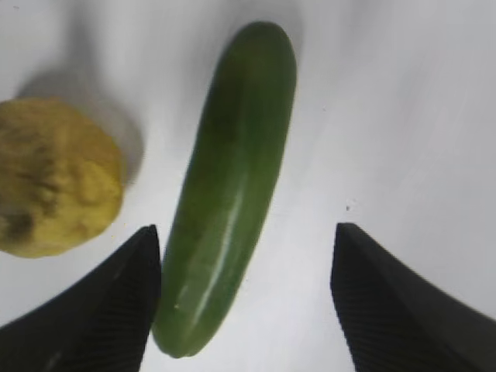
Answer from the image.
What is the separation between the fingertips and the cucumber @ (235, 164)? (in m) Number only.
0.061

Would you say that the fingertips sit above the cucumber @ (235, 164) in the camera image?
no

